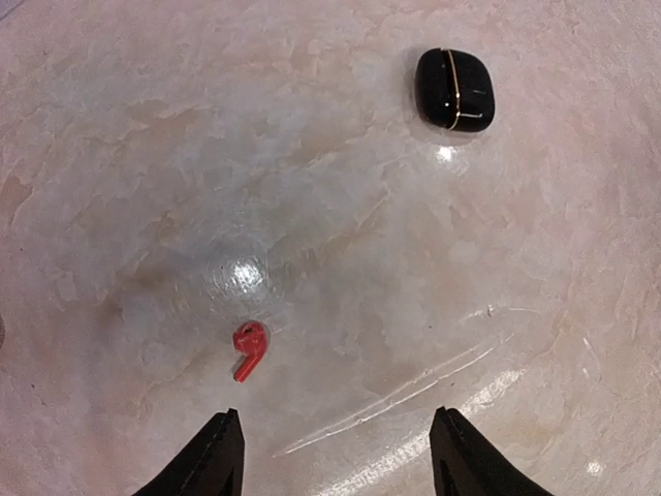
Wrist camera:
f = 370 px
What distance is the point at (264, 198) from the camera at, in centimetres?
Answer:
Somewhere near 18.9 centimetres.
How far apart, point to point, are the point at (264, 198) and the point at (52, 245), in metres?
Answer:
About 0.134 metres apart.
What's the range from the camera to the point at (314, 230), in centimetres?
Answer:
The depth is 18.9 centimetres.
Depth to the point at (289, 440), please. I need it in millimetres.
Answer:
I'd estimate 176 millimetres.
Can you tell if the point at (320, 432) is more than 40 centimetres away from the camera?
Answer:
nope
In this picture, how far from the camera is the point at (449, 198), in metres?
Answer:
I'd say 0.199 metres.
